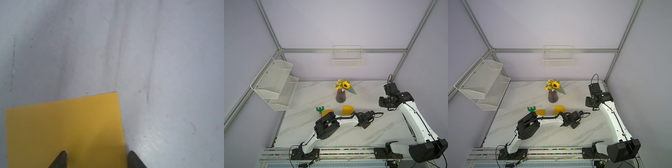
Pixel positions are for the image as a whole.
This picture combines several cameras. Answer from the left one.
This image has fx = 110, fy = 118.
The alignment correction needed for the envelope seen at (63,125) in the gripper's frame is 1.3 inches to the left and 0.7 inches up.
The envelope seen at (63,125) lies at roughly 4.1 inches from the camera.
